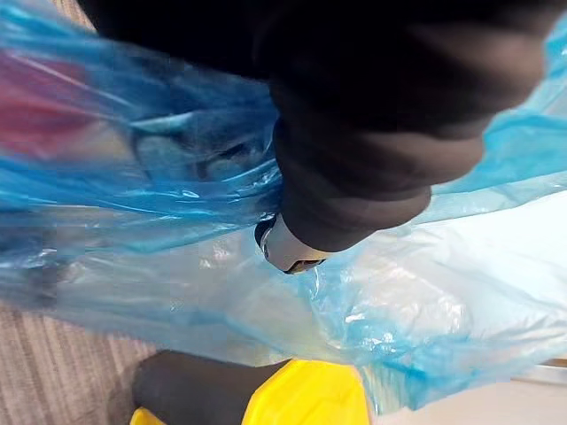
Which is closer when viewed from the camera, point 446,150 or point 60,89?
point 446,150

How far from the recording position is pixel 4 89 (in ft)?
0.407

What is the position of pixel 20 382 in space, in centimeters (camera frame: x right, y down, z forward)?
(-42.8, 25.6, 41.9)

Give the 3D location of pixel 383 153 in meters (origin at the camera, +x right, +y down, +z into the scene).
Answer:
(0.022, -0.016, 0.064)

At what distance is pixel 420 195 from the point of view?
0.083 metres

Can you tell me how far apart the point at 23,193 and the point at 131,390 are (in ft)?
1.767

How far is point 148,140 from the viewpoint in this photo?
5.23 inches

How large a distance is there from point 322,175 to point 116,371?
0.639m

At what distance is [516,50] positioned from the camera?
43 mm

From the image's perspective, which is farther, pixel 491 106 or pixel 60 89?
pixel 60 89

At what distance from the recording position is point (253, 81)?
104mm

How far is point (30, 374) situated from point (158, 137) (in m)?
0.548

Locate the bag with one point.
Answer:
(125, 222)

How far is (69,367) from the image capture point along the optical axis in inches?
18.40

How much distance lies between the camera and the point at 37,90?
0.126m

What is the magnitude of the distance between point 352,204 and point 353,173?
1.3 centimetres

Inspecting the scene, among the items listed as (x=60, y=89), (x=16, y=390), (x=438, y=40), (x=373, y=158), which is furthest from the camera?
(x=16, y=390)

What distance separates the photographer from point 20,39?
0.115 m
